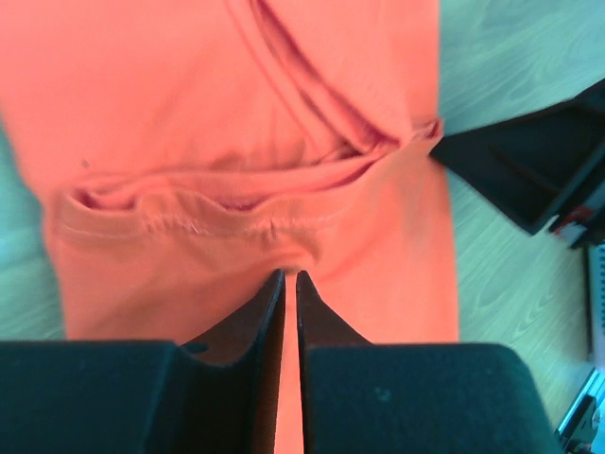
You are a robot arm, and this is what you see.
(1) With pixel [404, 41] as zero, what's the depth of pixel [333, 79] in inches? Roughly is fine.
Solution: -2 in
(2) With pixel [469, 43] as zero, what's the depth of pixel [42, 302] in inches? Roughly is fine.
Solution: -5 in
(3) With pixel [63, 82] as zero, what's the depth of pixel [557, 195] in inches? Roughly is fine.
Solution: 2 in
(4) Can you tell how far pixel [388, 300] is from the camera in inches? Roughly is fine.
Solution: 9 in
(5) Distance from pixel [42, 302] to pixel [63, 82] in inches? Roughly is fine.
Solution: 3 in
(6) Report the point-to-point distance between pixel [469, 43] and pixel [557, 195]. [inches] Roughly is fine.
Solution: 5 in
